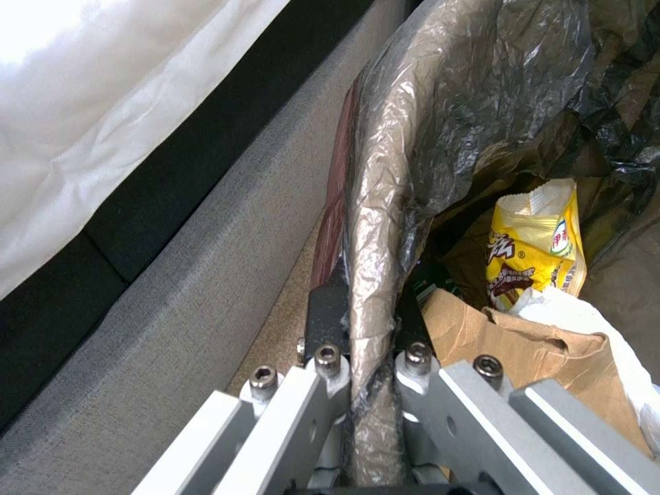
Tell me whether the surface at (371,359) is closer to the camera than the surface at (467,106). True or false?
True.

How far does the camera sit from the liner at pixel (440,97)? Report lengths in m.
0.112 m.

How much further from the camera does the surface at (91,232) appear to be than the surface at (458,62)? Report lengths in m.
0.167 m.

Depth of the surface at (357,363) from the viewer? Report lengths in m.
0.097 m.

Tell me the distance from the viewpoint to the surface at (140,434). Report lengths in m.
0.357 m.

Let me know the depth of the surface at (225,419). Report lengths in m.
0.080 m.

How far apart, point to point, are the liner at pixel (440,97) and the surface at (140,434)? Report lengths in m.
0.390 m.

